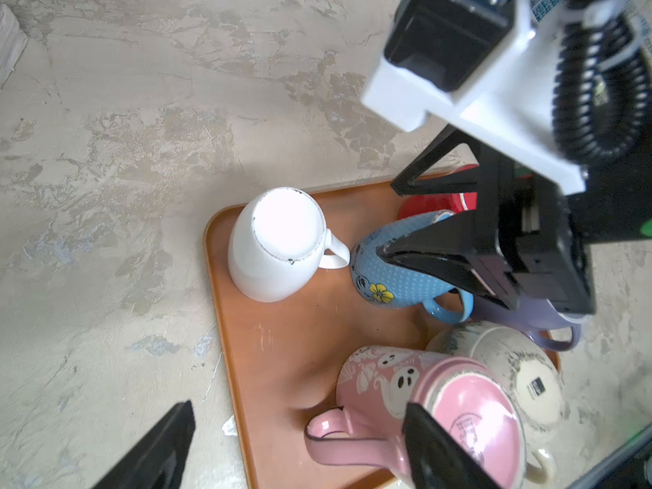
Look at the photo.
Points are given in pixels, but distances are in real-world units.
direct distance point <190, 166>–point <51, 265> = 147 mm
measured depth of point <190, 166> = 277 mm
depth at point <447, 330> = 301 mm
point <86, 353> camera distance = 210 mm
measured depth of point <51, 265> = 214 mm
